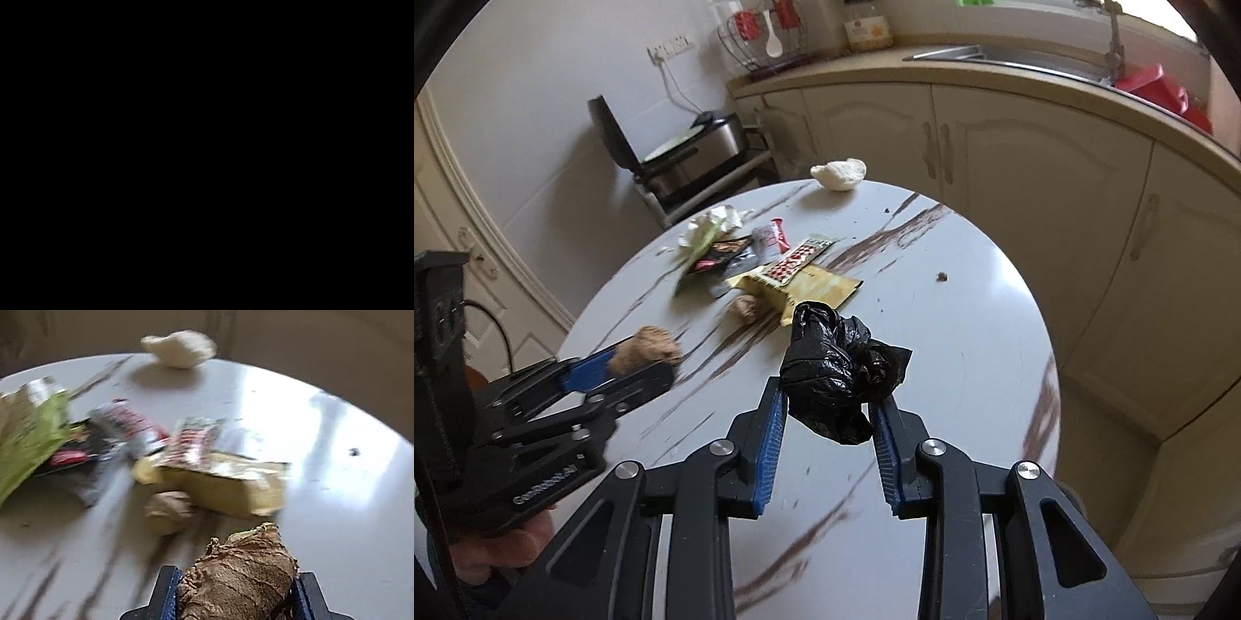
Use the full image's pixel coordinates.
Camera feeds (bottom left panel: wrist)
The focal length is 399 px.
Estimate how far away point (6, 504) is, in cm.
25.7
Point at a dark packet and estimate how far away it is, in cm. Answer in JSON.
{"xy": [82, 457], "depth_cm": 26.8}
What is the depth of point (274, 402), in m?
0.379
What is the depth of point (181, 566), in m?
0.238
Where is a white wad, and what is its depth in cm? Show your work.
Position in the image: (178, 349)
Edges: (152, 355), (216, 345)
Apparent size = √((216 − 152)² + (355 − 345)²) = 65 px
Real size ≈ 6.9 cm
Depth = focal length × real size ÷ apparent size = 399 × 6.9 ÷ 65 = 42.4 cm
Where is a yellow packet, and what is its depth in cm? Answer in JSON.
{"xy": [227, 486], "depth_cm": 25.8}
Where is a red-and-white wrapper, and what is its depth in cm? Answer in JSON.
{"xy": [194, 438], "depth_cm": 30.9}
